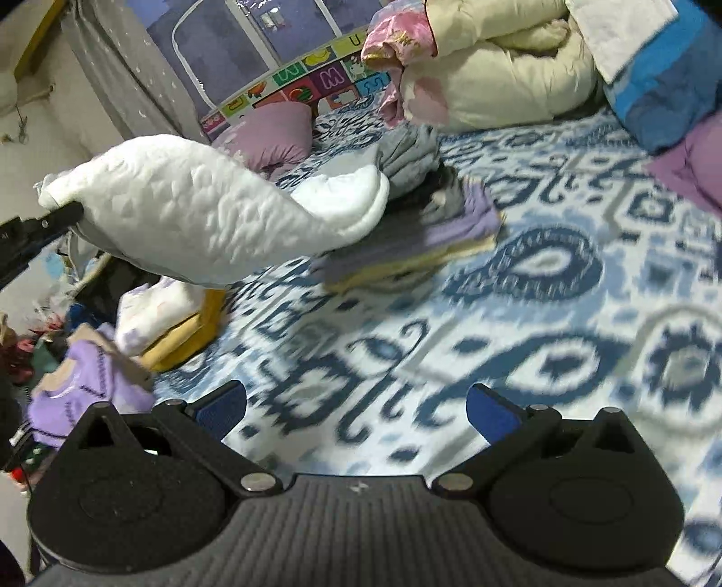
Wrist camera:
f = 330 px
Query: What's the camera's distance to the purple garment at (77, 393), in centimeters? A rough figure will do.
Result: Approx. 47 cm.
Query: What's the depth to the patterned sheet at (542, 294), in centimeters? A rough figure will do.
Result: Approx. 34 cm.
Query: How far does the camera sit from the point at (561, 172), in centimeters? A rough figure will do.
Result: Approx. 46 cm.
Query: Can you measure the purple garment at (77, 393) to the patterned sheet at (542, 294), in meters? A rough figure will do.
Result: Approx. 0.79 m.
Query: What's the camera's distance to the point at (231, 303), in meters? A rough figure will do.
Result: Approx. 0.67 m.
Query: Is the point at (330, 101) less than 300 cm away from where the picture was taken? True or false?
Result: True.
